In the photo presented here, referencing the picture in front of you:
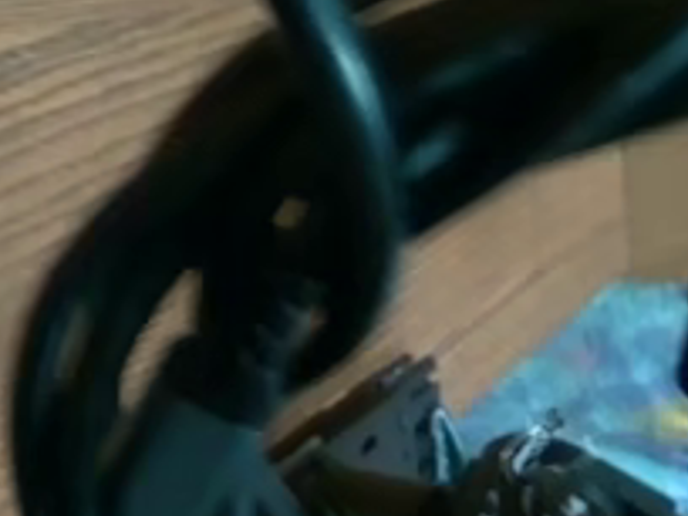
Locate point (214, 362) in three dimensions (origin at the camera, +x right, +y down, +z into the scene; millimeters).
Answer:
(-10, 8, 85)

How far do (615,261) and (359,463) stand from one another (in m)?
0.464

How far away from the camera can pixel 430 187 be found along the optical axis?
0.269ft

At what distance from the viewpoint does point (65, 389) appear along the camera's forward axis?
0.085 m

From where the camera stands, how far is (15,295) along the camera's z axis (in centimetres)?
38.1

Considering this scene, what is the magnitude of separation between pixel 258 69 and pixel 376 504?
397 millimetres

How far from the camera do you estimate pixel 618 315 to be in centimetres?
100.7

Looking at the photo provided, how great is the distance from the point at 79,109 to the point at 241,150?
337mm

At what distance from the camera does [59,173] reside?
1.294ft

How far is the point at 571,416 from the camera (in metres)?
1.056

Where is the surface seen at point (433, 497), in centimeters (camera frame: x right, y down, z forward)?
(3.3, 9.3, 45.5)

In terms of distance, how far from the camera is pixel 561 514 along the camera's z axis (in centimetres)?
8.6

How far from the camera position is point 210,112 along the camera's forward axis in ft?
0.269

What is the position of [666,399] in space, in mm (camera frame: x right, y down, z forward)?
(273, 118, 1010)

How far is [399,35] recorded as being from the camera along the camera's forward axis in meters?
0.080
